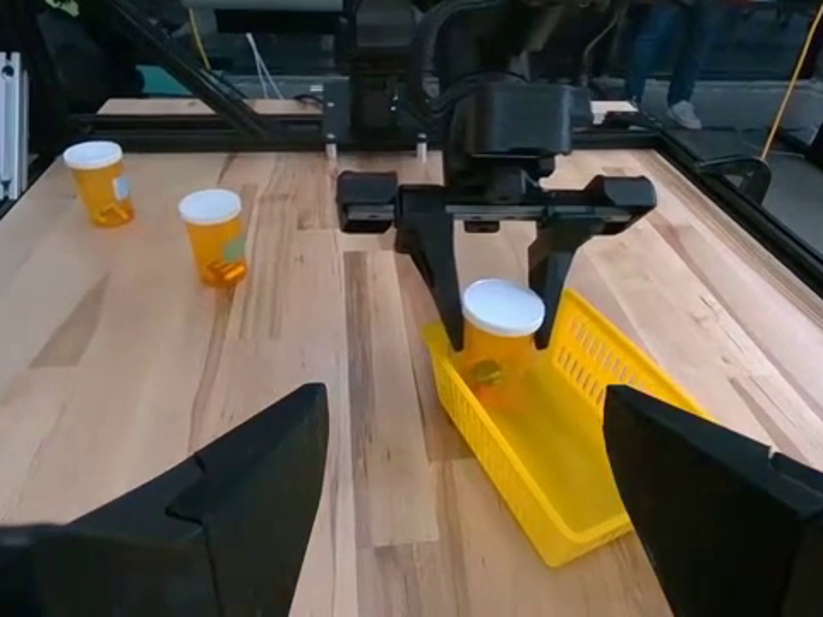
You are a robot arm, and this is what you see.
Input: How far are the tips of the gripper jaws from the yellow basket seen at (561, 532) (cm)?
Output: 16.6 cm
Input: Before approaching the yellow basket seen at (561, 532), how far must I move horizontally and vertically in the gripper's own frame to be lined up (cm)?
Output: 5.1 cm to the right / 12.2 cm down
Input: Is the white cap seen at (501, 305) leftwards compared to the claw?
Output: No
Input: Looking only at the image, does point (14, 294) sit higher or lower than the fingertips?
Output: Higher
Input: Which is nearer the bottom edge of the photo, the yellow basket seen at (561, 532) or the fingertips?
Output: The yellow basket seen at (561, 532)
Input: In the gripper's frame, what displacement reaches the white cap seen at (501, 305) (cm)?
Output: 3.3 cm to the right / 4.8 cm down / 18.8 cm forward
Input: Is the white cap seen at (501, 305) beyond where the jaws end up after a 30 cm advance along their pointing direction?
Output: No
